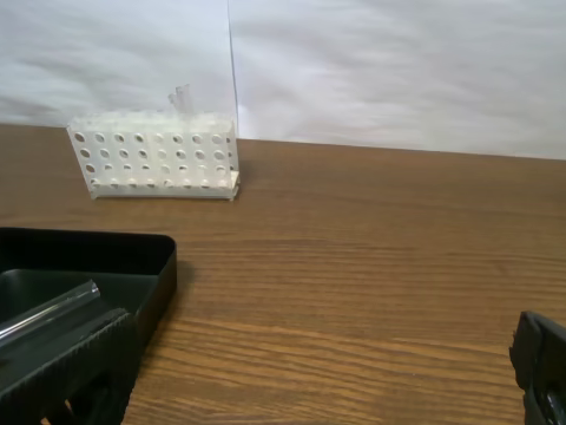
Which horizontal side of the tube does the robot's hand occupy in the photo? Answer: Right.
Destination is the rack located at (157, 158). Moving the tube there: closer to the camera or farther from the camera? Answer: Farther.
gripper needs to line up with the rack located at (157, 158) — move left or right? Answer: Left.
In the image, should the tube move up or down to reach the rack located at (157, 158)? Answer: Up.
